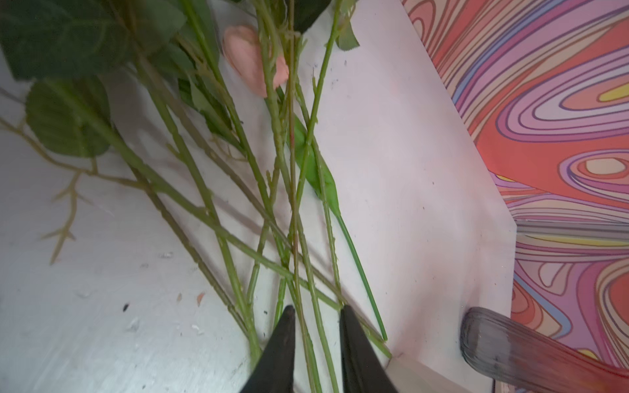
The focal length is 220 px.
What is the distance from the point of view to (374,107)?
0.884ft

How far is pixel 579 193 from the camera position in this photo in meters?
0.54

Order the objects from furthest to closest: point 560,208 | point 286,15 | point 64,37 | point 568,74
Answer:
point 560,208 > point 568,74 > point 286,15 > point 64,37

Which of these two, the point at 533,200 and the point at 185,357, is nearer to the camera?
the point at 185,357

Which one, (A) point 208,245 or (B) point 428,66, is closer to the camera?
(A) point 208,245

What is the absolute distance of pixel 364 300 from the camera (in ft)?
0.82

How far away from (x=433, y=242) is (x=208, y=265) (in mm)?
329

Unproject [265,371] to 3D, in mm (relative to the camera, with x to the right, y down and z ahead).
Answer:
(-14, 47, 65)

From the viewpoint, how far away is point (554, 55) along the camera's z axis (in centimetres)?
33.5

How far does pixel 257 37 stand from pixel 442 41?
0.37 m

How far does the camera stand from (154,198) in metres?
0.14

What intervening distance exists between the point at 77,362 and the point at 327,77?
0.848 ft

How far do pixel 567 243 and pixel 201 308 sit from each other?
951mm

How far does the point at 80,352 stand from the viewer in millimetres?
117

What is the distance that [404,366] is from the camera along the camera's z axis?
0.870 feet

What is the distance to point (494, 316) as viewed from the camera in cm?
39.2

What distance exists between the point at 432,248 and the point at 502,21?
1.101 feet

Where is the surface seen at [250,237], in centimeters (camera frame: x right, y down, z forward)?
(-4.9, 3.0, 17.2)

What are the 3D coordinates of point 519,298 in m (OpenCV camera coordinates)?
(0.617, 0.285, 0.661)

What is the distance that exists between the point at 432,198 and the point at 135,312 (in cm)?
37.3

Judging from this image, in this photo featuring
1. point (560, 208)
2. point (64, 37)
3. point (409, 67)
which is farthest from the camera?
point (560, 208)

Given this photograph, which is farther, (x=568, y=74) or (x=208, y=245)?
(x=568, y=74)

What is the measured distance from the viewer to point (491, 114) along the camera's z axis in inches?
17.73
